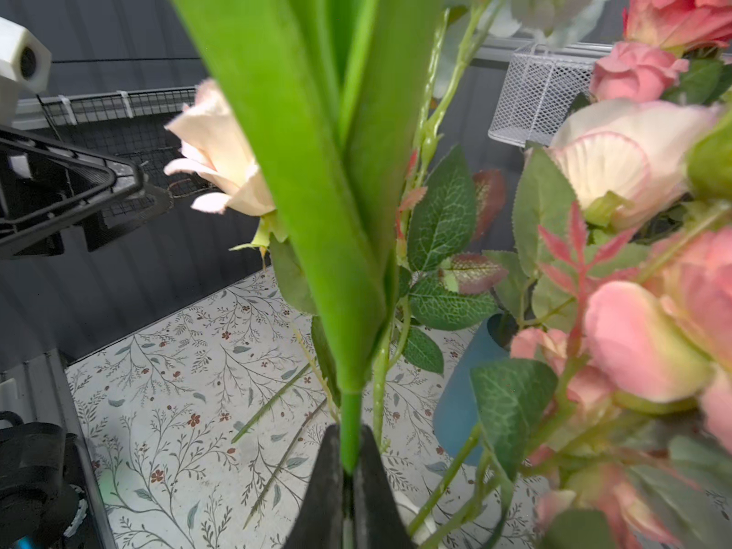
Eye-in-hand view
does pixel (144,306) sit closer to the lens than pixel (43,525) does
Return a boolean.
False
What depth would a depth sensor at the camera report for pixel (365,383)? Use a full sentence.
From the viewpoint of this photo, pixel (365,383) is 67 millimetres away.
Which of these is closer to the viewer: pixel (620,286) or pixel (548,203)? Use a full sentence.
Of pixel (620,286) and pixel (548,203), the one in front from the camera's view is pixel (620,286).
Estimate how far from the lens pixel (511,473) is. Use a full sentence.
Measured from the camera, pixel (511,473) is 99 millimetres away.
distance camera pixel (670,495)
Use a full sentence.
Looking through the camera, pixel (670,495) is about 96 millimetres away.
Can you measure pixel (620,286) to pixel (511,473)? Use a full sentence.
Pixel (511,473) lies at a distance from pixel (620,286) of about 63 millimetres.
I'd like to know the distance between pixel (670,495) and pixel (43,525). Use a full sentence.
The estimated distance from pixel (43,525) to pixel (670,495) is 526 millimetres.
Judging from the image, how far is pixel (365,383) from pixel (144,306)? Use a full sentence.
The 3D distance between pixel (365,383) and pixel (144,306) comes to 753 millimetres.
